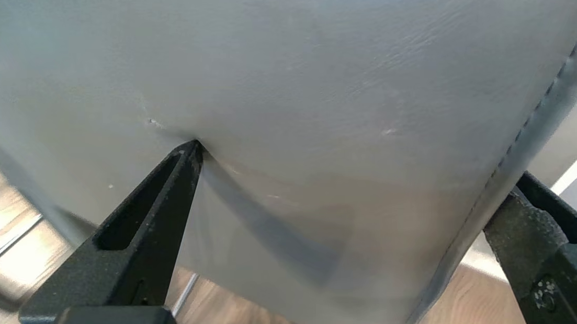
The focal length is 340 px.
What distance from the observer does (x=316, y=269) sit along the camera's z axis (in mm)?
141

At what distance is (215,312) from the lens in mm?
739

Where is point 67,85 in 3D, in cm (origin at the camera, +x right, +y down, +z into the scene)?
(-8.4, -2.9, 13.1)

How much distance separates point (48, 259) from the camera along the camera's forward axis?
832 millimetres

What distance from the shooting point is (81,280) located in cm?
6.7

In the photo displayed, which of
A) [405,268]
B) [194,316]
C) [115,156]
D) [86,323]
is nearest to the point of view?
[86,323]

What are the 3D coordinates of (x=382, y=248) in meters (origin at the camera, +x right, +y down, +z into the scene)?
(0.032, 0.029, 0.113)

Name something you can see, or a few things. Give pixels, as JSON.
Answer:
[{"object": "leather", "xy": [303, 74]}]

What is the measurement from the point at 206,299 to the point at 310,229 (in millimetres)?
717

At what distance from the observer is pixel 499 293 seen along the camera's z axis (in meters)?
0.73

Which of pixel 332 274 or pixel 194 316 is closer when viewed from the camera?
pixel 332 274

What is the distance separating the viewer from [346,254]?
4.91 inches

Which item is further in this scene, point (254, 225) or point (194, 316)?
point (194, 316)

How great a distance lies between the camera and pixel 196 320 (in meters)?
0.73

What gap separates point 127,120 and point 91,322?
3.37 inches

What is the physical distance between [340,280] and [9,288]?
96.2 cm

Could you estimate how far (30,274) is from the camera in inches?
32.03

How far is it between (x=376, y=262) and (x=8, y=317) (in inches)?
37.72
